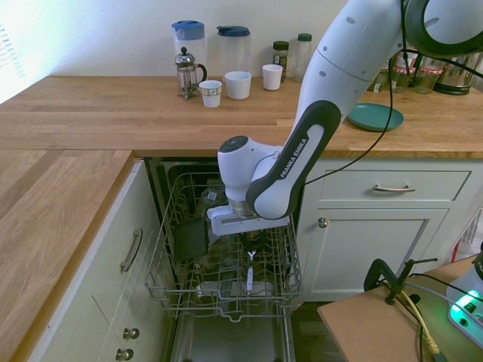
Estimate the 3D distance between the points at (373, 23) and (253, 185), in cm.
32.4
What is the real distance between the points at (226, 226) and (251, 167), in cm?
19.3
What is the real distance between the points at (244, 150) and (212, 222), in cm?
22.5
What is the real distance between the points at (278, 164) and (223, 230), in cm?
30.3
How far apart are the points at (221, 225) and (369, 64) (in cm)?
48.5
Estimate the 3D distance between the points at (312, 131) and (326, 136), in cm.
2.6
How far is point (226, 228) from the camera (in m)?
0.769
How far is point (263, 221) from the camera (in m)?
0.756
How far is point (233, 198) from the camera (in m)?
0.689
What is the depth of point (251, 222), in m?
0.757
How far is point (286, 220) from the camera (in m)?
0.752
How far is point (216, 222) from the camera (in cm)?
75.5
